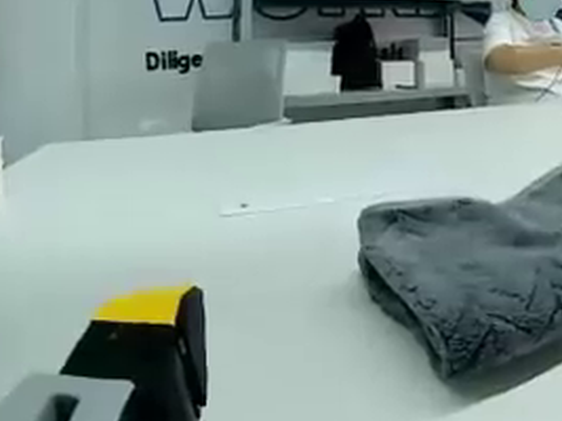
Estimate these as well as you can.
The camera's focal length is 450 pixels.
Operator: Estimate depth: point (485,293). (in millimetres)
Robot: ~230 mm.
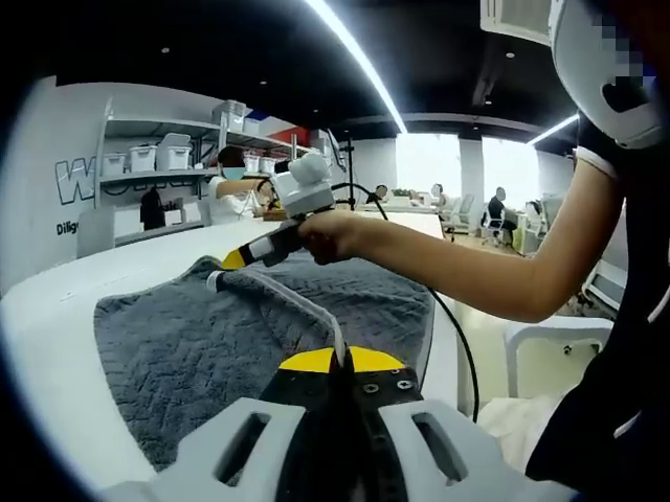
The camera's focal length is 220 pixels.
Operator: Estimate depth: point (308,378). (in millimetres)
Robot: ~78 mm.
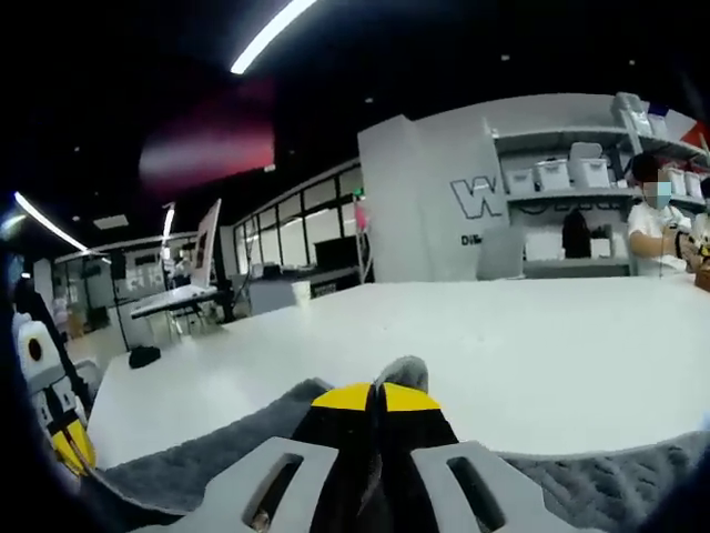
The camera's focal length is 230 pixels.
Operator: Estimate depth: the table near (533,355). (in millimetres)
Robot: ~265 mm.
